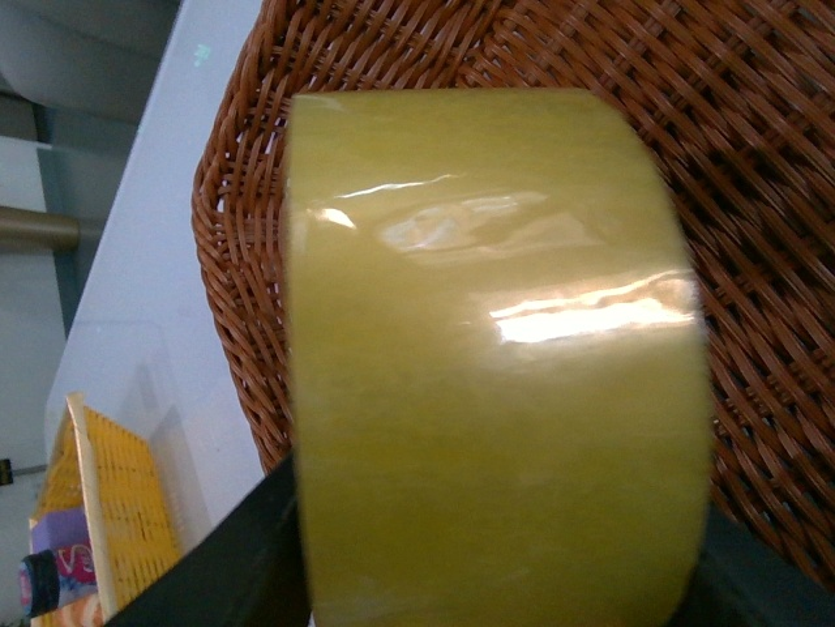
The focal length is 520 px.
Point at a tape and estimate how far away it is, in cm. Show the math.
Position in the image: (502, 395)
Opposite edges: (292, 362), (703, 354)
Size in pixels = sqrt((703 - 292)^2 + (362 - 354)^2) = 411 px
Actual size: about 5.2 cm
Distance from the camera = focal length * actual size / size in pixels = 520 * 5.2 / 411 = 6.6 cm
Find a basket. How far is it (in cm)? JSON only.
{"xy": [723, 84], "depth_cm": 12.6}
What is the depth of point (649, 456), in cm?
6.5
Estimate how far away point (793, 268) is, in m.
0.12
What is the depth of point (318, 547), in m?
0.07
